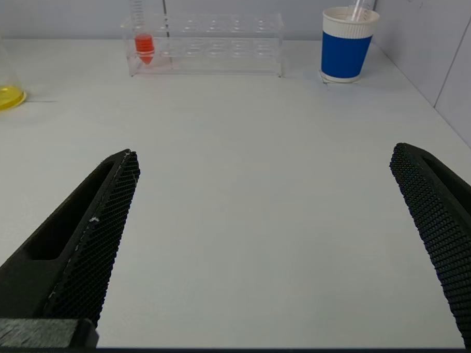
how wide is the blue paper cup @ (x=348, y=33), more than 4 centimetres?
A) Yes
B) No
A) Yes
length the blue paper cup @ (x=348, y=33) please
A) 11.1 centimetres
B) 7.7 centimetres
A) 11.1 centimetres
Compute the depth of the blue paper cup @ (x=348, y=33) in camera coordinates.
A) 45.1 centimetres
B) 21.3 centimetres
A) 45.1 centimetres
